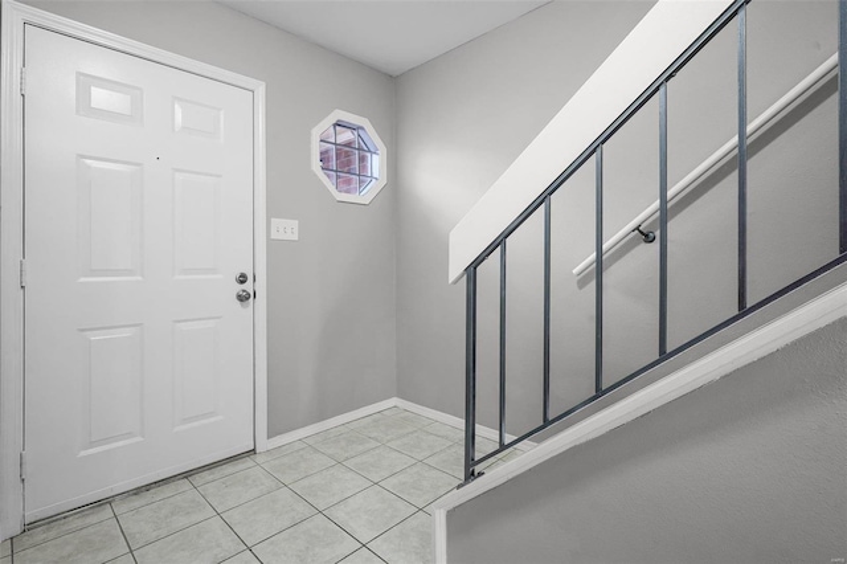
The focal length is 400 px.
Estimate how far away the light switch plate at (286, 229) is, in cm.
240.8
